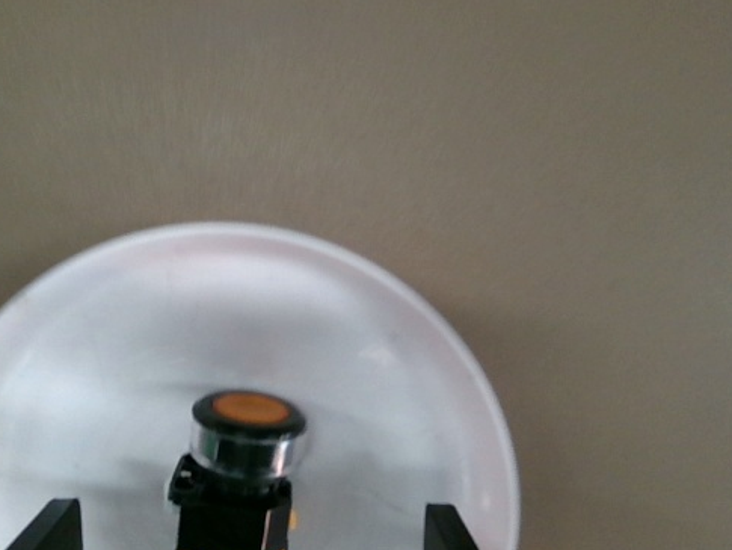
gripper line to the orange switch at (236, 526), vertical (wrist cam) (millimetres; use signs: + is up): -7
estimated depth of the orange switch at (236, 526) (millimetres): 172
